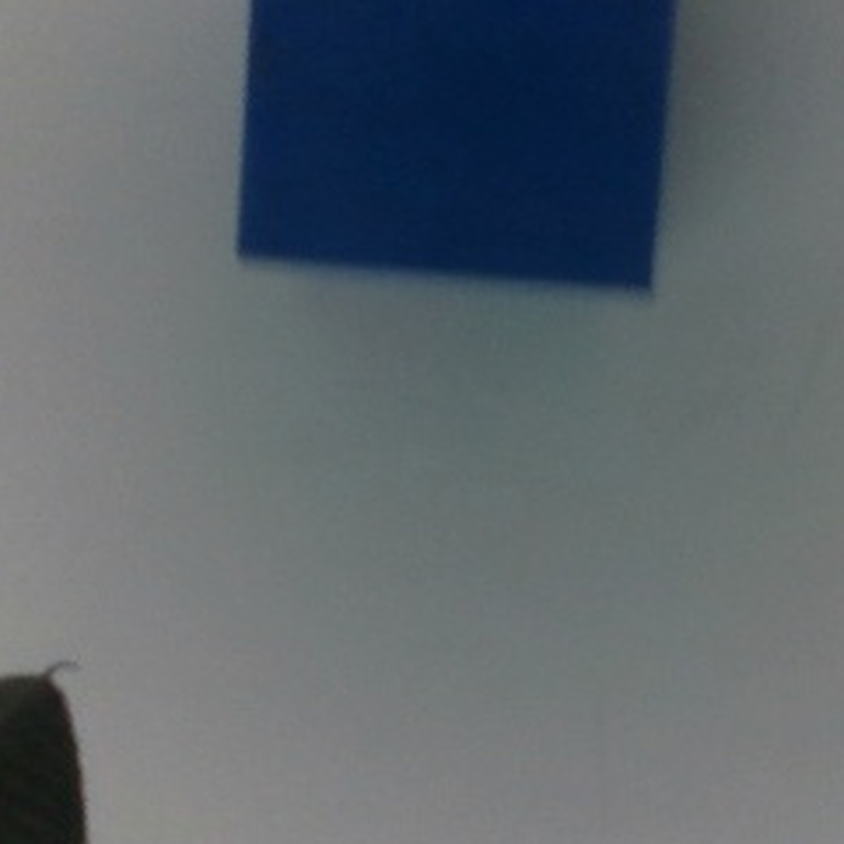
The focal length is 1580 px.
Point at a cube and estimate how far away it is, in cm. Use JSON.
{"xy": [467, 50], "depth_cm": 17.9}
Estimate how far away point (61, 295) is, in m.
0.237
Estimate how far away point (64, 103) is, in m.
0.233
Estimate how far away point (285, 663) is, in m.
0.243
